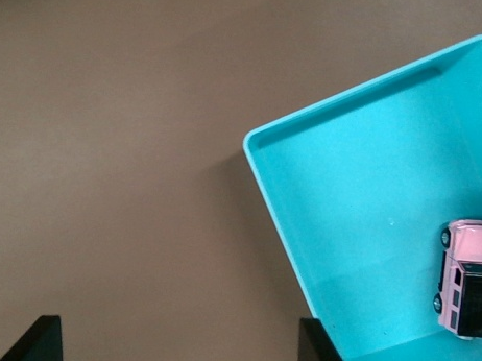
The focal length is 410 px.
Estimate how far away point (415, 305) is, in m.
0.488
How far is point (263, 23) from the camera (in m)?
0.473
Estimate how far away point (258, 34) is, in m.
0.475
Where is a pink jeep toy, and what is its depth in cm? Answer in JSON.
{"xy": [472, 287], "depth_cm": 42.6}
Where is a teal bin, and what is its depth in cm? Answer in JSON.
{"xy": [365, 172], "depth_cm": 47.9}
